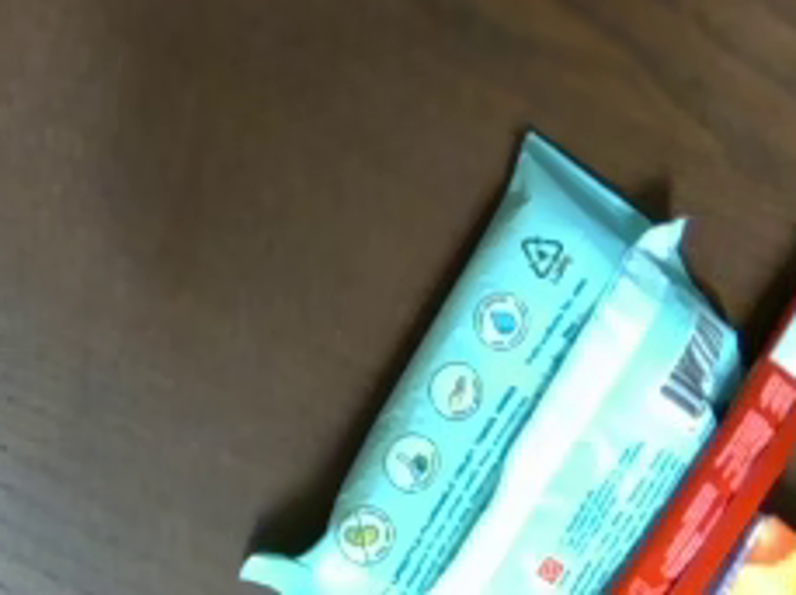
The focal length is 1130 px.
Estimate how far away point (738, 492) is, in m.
0.26
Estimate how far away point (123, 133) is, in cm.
25.9
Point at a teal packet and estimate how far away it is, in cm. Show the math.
Position in the image: (543, 429)
Edges: (405, 377), (640, 532)
Size in pixels = √((640 - 405)² + (532 - 377)²) = 282 px
Real size ≈ 6.5 cm
Depth = focal length · real size / size in pixels = 1130 · 6.5 / 282 = 26.0 cm
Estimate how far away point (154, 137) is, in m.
0.26
